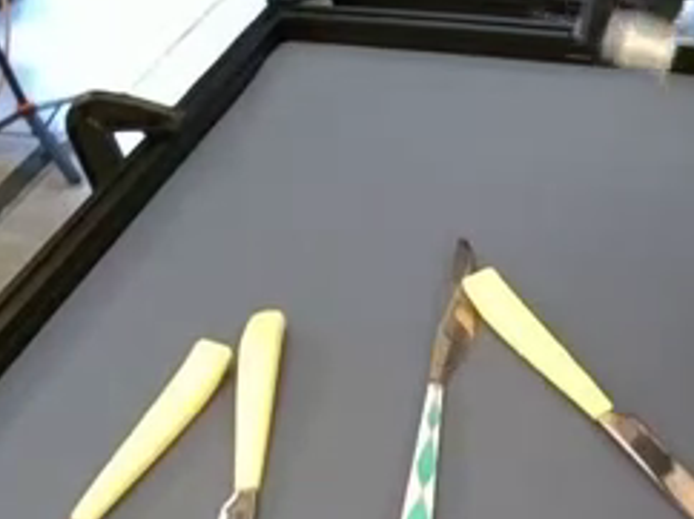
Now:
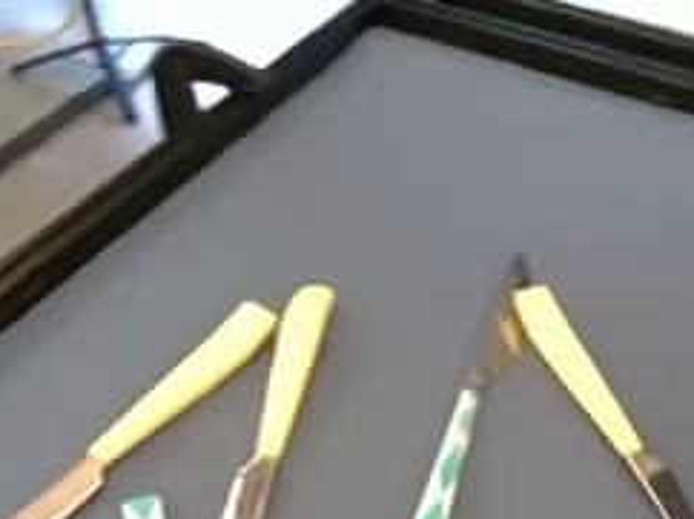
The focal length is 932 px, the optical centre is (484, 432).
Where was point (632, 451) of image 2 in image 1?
[604, 413]
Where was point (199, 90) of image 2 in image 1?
[120, 139]
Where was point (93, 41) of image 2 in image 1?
[22, 111]
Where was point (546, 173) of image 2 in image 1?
[475, 154]
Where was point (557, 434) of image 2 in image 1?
[528, 410]
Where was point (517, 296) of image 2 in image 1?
[466, 283]
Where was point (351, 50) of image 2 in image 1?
[263, 70]
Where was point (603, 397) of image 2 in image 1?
[567, 365]
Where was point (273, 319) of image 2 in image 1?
[229, 352]
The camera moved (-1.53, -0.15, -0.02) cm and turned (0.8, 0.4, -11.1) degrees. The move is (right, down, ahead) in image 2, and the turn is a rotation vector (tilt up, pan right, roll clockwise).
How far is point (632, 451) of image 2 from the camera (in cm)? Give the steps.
Same point in image 1: (604, 413)
Lens distortion: small
With the camera's turn undone = (604, 413) rotated by (-0.8, -0.4, 11.1) degrees = (598, 449)
Disparity in x = 598 - 632 = -34 px
Pixels from centre = 598 - 484 = 114 px
Depth = (focal length × move right - pixels from centre × move ahead) / disparity = (932 × (-1.53) - 114 × (-0.02)) / (-34) = (-1425.96 - (-2.28)) / (-34) = -1423.68 / (-34) = 41.9 cm
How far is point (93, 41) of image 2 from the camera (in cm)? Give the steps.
Same point in image 1: (22, 111)
Lens distortion: small
With the camera's turn undone = (22, 111) rotated by (-0.8, -0.4, 11.1) degrees = (86, 41)
Disparity in x = 86 - 93 = -7 px, too small to triangulate
Depth ≈ 235.6 cm
